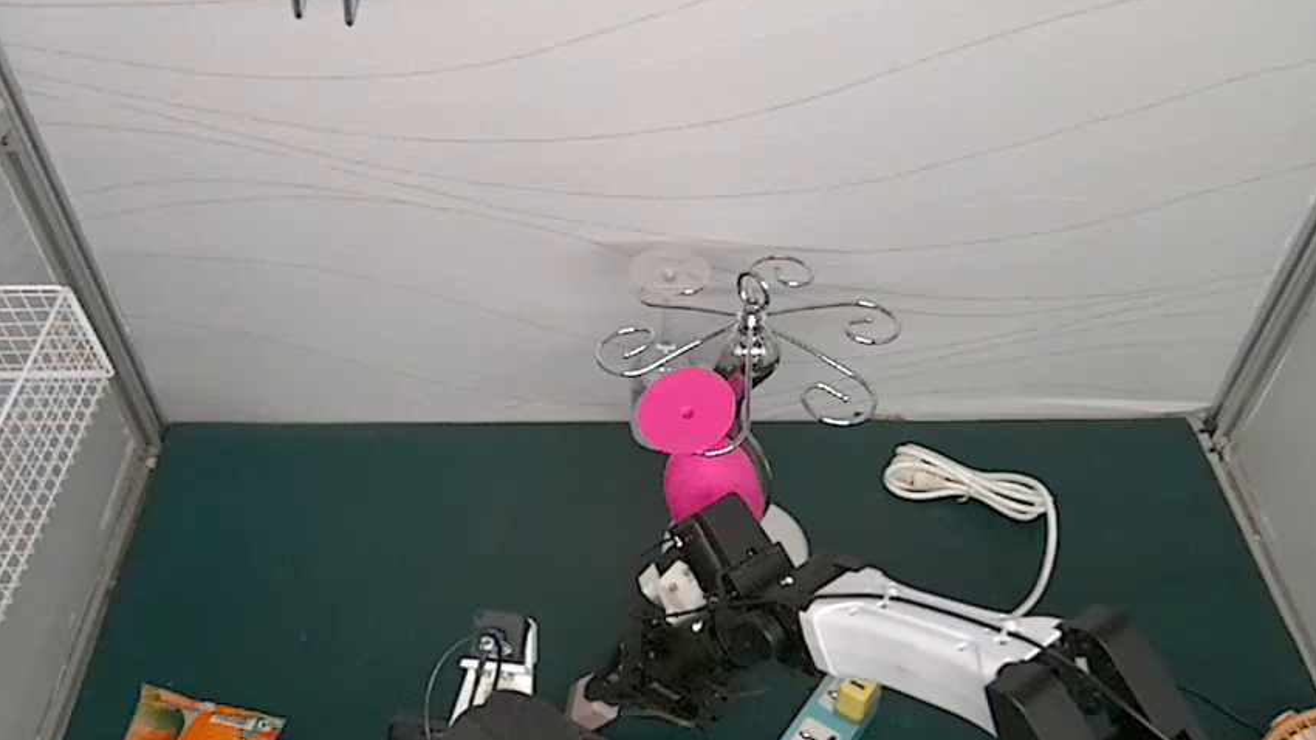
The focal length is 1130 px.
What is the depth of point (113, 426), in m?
1.234
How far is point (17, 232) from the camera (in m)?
1.028
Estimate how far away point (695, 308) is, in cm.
94.2
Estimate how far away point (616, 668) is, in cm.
92.3
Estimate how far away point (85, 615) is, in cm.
113.9
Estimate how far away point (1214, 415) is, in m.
1.261
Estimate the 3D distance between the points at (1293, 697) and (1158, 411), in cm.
37.6
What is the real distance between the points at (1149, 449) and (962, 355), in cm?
22.9
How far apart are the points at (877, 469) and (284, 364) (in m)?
0.640
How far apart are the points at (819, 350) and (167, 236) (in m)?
0.650
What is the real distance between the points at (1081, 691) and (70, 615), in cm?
95.0
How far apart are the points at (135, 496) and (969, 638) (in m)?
0.949
